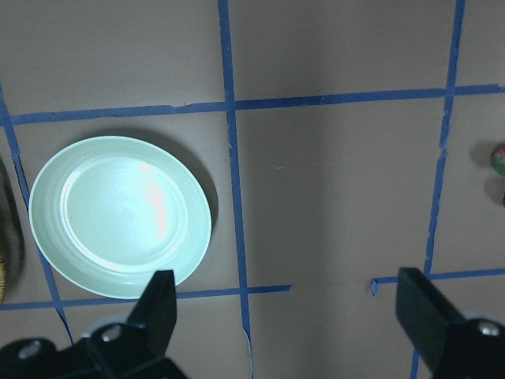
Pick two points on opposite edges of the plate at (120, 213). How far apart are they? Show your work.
Physical size ≈ 19.4 cm
Edge pixels: (37, 243), (201, 188)
Apparent size = √((201 - 37)² + (243 - 188)²) = 173 px
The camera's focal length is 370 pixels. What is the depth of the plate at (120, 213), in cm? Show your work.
Depth = focal length · physical size / apparent size = 370 · 19.4 / 173 = 41.5 cm
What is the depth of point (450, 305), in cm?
11.5
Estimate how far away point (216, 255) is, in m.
0.453
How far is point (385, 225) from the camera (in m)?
0.450
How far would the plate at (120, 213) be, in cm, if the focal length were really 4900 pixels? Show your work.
Depth = focal length · physical size / apparent size = 4900 · 19.4 / 173 = 549.5 cm
